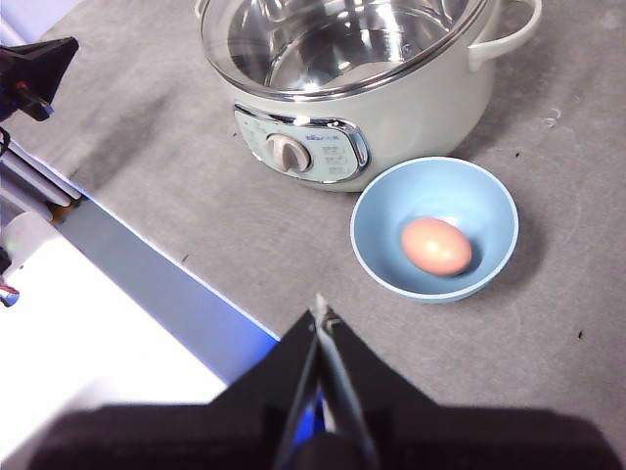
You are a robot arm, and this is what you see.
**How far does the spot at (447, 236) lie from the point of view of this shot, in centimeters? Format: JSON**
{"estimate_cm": 33.8}

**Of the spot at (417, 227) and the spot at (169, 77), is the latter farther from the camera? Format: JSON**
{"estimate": true}

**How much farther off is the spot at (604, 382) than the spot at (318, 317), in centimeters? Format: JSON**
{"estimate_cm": 17.7}

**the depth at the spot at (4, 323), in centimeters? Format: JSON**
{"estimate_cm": 45.9}

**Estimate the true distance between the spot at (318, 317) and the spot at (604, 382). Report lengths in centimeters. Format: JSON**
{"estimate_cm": 27.3}

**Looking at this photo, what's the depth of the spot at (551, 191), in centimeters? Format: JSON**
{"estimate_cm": 37.6}

